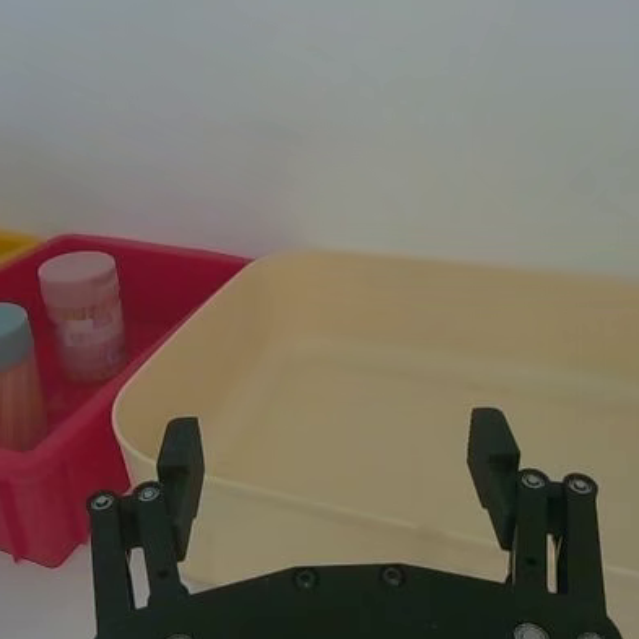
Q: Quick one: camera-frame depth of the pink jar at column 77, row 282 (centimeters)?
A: Approximately 40 centimeters.
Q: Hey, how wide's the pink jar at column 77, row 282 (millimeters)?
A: Approximately 42 millimeters.
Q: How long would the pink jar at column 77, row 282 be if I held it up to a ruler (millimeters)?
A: Approximately 88 millimeters.
